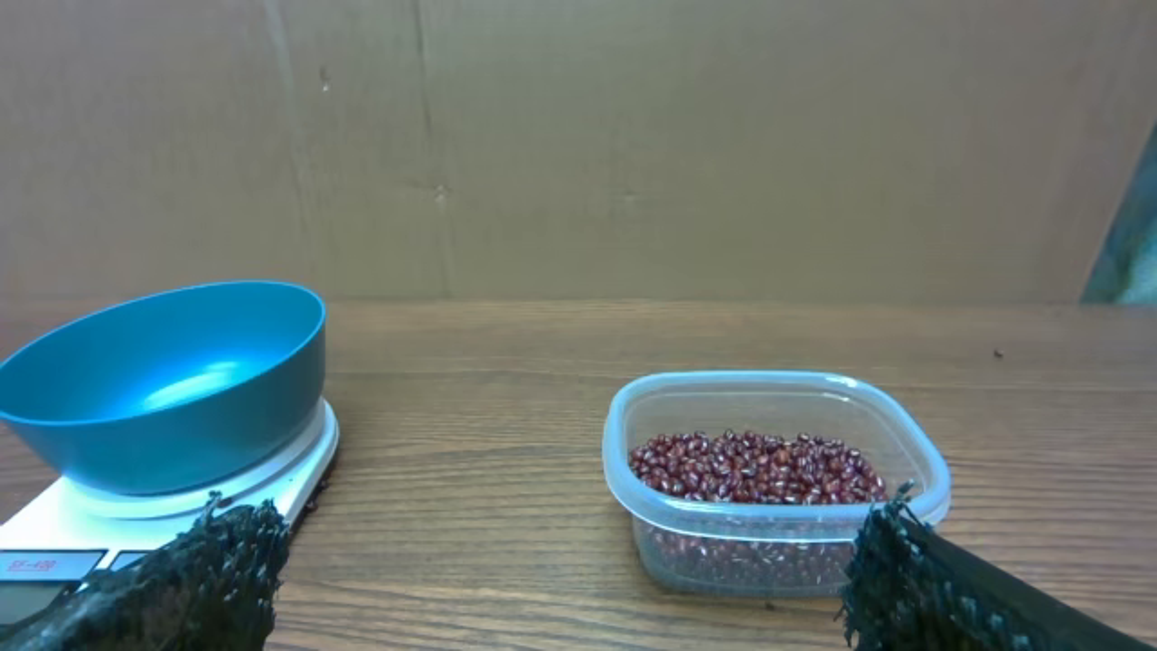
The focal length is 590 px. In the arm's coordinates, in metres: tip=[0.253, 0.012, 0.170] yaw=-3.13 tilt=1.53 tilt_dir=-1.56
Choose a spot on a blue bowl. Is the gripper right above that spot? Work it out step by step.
Blue bowl: pixel (111, 395)
Where the gripper would land: below the picture
Offset right in the picture: about -0.299 m
Offset up in the picture: about 0.239 m
Picture right, in the arm's axes = (cos(yaw), sin(yaw)) = (cos(-3.13), sin(-3.13)) = (-1.000, -0.012)
Picture up, in the arm's axes = (-sin(yaw), cos(yaw)) = (0.012, -1.000)
Move = offset right * picture right + offset up * picture up = -0.299 * (-1.000, -0.012) + 0.239 * (0.012, -1.000) = (0.302, -0.235) m
Goal = tip + move = (0.253, 0.012) + (0.302, -0.235) = (0.555, -0.223) m
Distance to move = sqrt(0.302^2 + (-0.235)^2) = 0.383 m
Lined up (within 0.02 m)? 0.383 >= 0.02, so no
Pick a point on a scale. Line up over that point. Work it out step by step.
Scale: pixel (85, 530)
Where the gripper would land: below the picture
Offset right in the picture: about -0.267 m
Offset up in the picture: about 0.159 m
Picture right, in the arm's axes = (cos(yaw), sin(yaw)) = (cos(-3.13), sin(-3.13)) = (-1.000, -0.012)
Picture up, in the arm's axes = (-sin(yaw), cos(yaw)) = (0.012, -1.000)
Move = offset right * picture right + offset up * picture up = -0.267 * (-1.000, -0.012) + 0.159 * (0.012, -1.000) = (0.269, -0.156) m
Goal = tip + move = (0.253, 0.012) + (0.269, -0.156) = (0.522, -0.144) m
Distance to move = sqrt(0.269^2 + (-0.156)^2) = 0.311 m
Lined up to begin with (within 0.02 m)? 0.311 >= 0.02, so no
